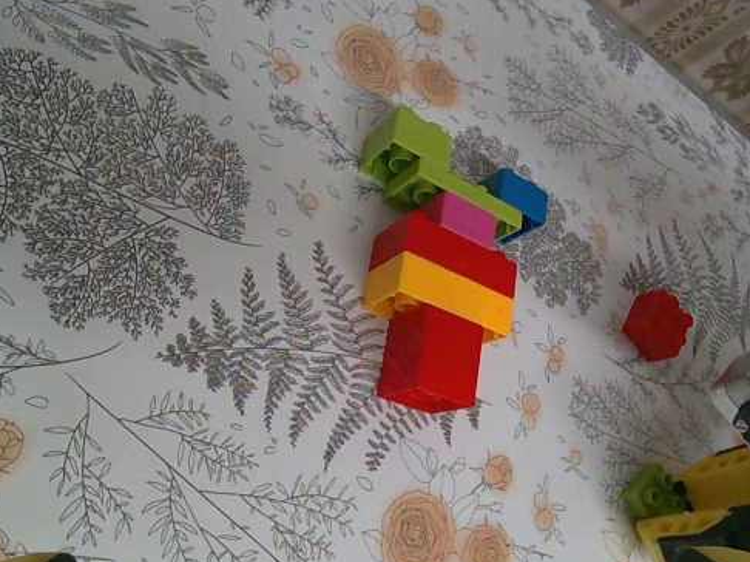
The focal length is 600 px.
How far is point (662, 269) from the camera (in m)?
0.408
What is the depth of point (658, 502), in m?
0.341
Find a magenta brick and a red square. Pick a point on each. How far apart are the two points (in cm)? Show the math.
Magenta brick: pixel (448, 210), depth ≈ 27.5 cm
Red square: pixel (431, 358), depth ≈ 25.7 cm
Offset in the image plane ≈ 6.8 cm
Depth offset = 27.5 - 25.7 = 1.8 cm
Distance = sqrt(offset in the image plane^2 + depth offset^2) = sqrt(6.8^2 + 1.8^2) = 7.0 cm
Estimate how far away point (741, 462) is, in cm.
32.4
